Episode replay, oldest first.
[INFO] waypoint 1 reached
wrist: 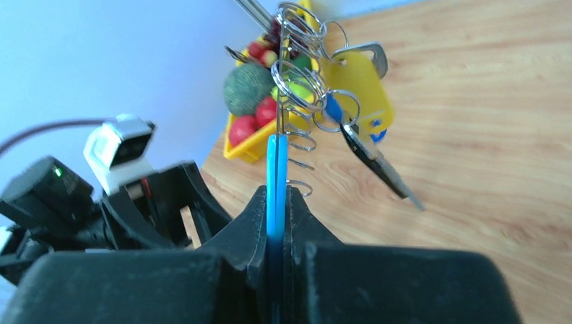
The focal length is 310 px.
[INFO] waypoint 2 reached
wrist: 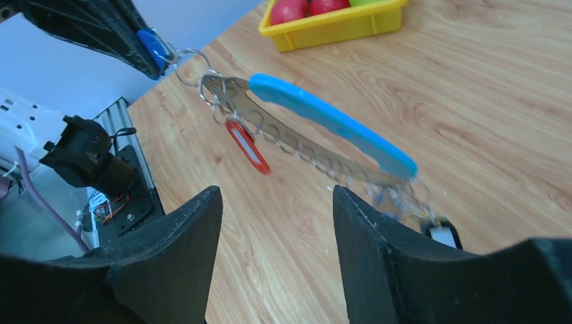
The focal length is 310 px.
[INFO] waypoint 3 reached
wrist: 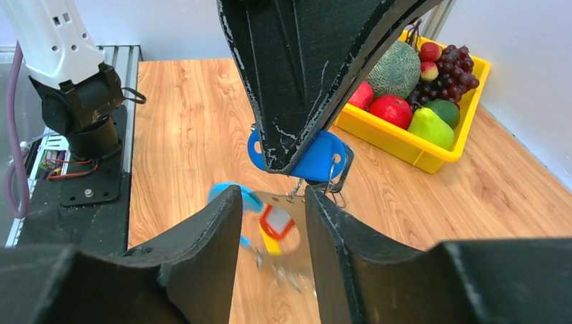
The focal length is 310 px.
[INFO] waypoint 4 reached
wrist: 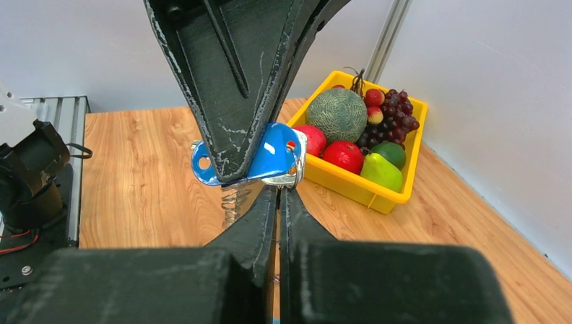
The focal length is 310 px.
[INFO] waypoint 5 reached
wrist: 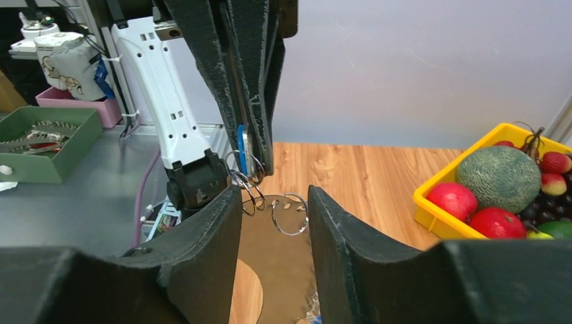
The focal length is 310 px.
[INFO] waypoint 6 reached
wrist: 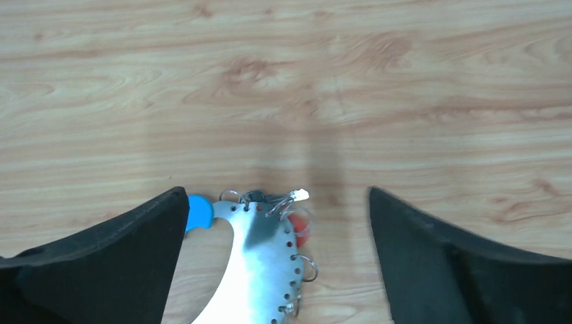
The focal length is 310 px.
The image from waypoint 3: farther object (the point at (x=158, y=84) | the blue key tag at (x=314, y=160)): the point at (x=158, y=84)
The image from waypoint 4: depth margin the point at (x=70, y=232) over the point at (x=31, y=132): 8.1 cm
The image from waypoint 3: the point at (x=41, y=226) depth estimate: 36.9 cm
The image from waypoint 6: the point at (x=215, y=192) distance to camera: 24.1 cm
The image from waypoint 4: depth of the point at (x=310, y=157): 53.0 cm
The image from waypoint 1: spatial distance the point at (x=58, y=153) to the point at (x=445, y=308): 83.5 cm
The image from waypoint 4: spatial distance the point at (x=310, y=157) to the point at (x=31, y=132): 38.0 cm
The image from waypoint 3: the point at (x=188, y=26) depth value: 65.6 cm
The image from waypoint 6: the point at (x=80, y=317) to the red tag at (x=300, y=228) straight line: 17.6 cm
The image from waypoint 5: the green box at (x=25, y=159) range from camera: 55.4 cm
